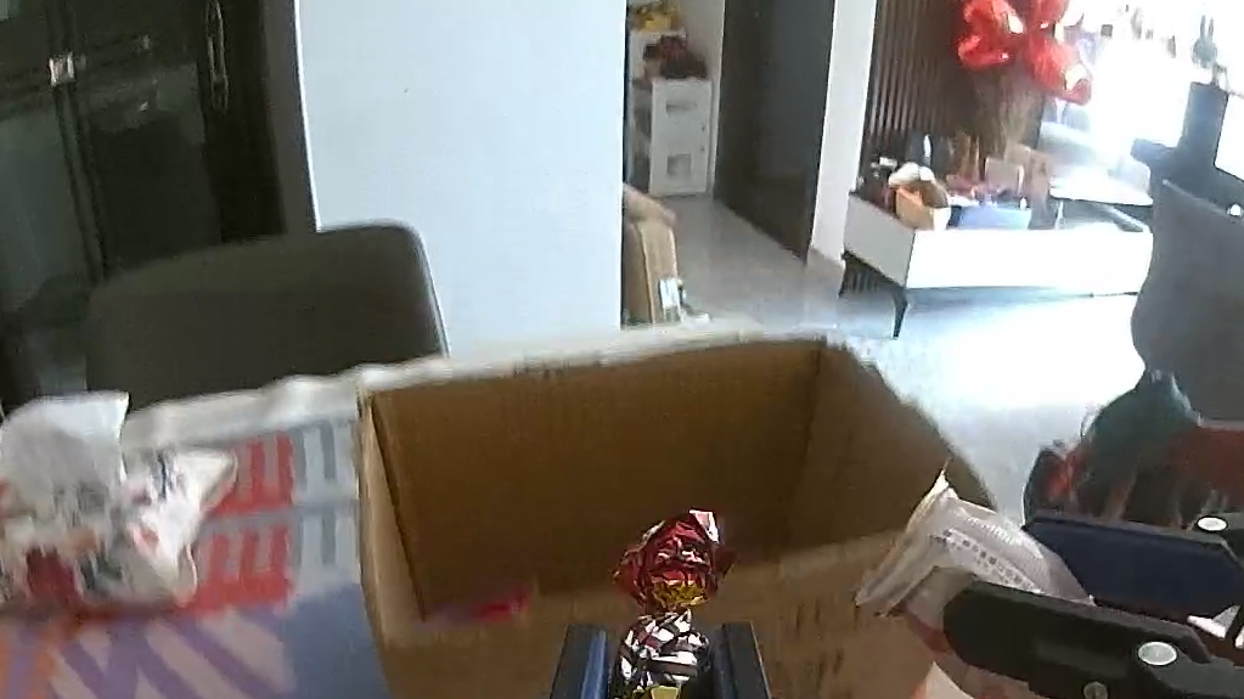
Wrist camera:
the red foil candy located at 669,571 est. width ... 1.9 centimetres.
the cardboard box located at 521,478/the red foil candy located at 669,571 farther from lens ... The cardboard box.
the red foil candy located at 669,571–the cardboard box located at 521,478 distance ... 24.4 centimetres.
